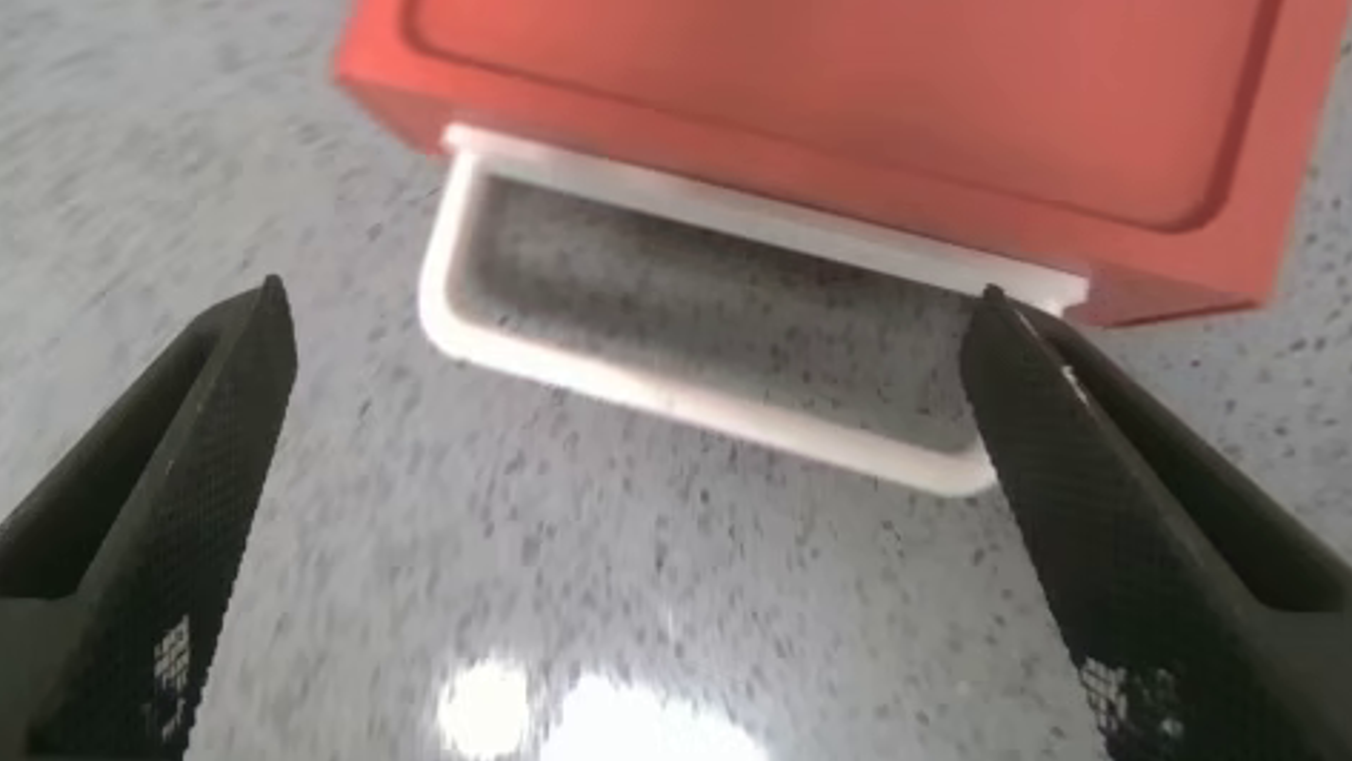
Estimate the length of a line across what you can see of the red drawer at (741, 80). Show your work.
Physical size ≈ 19.9 cm
Edge pixels: (338, 80), (1327, 80)
Size in pixels = 1327 - 338 = 989 px
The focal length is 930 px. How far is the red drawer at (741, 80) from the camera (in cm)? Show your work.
Distance from the camera = focal length × physical size / size in pixels = 930 × 19.9 / 989 = 18.7 cm
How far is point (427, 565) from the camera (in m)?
0.276
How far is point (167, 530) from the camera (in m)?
0.085
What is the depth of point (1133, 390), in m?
0.099
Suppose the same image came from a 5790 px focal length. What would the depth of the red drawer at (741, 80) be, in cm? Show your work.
Distance from the camera = focal length × physical size / size in pixels = 5790 × 19.9 / 989 = 116.5 cm
